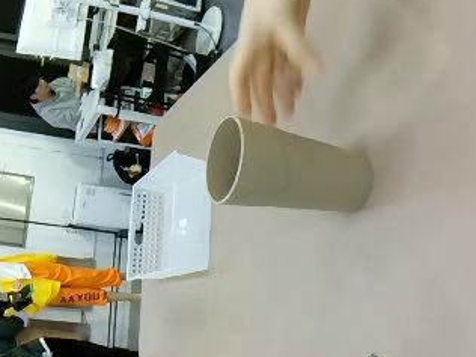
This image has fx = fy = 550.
Let's figure out how wide the cup at pixel [262, 164] is.
A. 69 mm B. 125 mm
Answer: A. 69 mm
Report the depth value at the cup at pixel [262, 164].
A. 251 mm B. 490 mm
Answer: B. 490 mm
how long is the cup at pixel [262, 164]
A. 168 mm B. 79 mm C. 37 mm D. 357 mm
Answer: A. 168 mm
